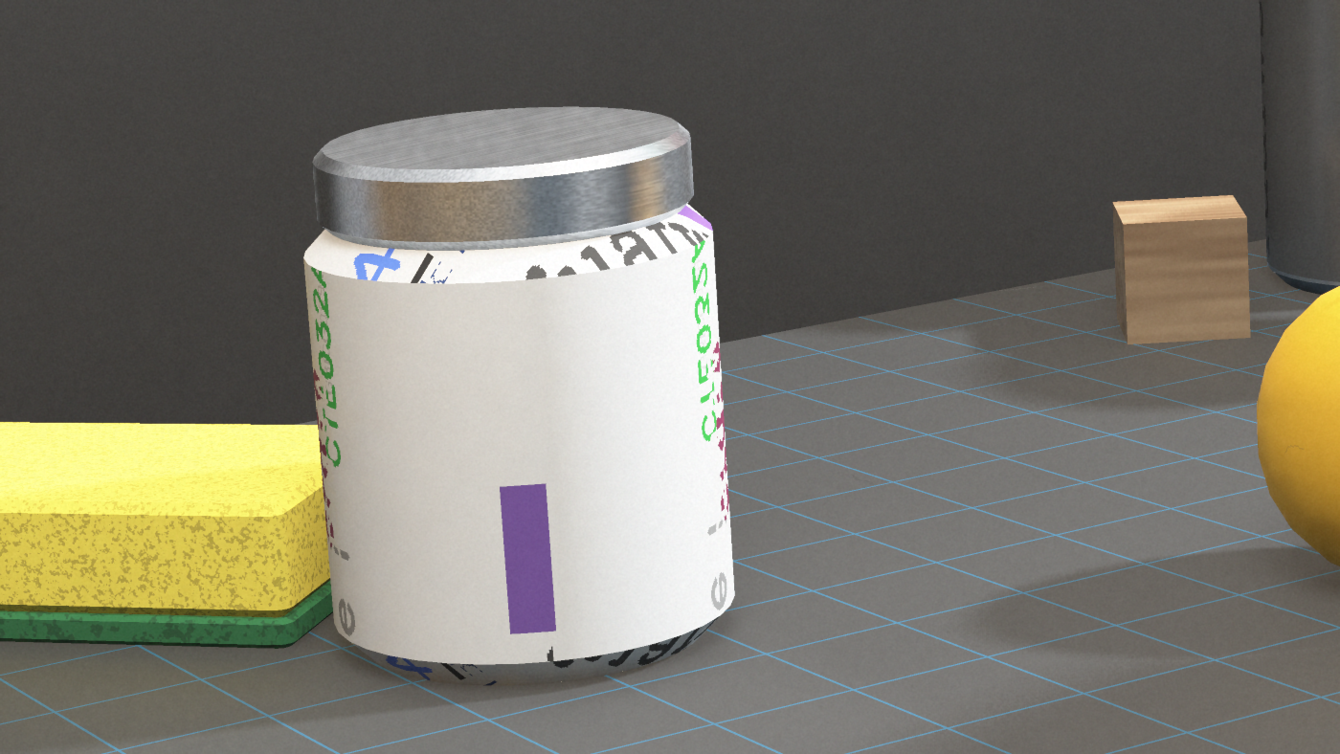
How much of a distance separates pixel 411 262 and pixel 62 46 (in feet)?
1.788

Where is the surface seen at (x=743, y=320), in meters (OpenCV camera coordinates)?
(0.026, -0.020, 1.393)

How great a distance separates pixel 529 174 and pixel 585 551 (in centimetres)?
7.1

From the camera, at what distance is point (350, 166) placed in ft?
2.405

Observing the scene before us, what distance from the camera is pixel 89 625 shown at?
78.6 centimetres

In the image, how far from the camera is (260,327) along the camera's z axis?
51.06 inches

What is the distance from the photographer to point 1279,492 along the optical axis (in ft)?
2.502

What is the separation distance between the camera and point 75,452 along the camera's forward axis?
0.823 meters

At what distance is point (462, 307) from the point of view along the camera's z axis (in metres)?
0.722

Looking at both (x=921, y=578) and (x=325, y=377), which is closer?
(x=325, y=377)

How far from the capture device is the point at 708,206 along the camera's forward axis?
137.8cm

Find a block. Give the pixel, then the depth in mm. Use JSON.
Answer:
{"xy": [1181, 269], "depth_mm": 985}

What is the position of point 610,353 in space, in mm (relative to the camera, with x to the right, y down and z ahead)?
(-11, -4, 728)

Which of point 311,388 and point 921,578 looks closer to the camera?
point 921,578

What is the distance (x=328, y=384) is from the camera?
74.6 centimetres

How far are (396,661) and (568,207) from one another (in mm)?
94

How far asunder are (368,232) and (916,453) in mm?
204

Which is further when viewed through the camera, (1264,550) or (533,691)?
(1264,550)
